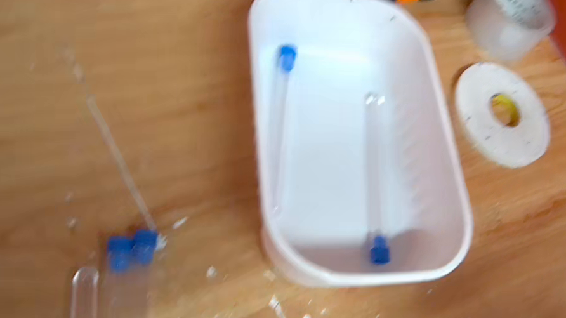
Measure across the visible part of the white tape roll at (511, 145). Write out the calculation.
Actual span ~ 12.2 cm
Edge pixels: (464, 70), (537, 158)
Span in the image = sqrt((537 - 464)**2 + (158 - 70)**2) = 114 px
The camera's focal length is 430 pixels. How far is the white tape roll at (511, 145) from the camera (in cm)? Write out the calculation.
Distance = focal length * actual span / span in the image = 430 * 12.2 / 114 = 46.0 cm
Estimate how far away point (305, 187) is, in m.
0.366
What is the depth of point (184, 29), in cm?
39.3
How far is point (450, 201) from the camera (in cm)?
34.9
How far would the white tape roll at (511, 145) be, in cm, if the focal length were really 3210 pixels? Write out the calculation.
Distance = focal length * actual span / span in the image = 3210 * 12.2 / 114 = 343.5 cm
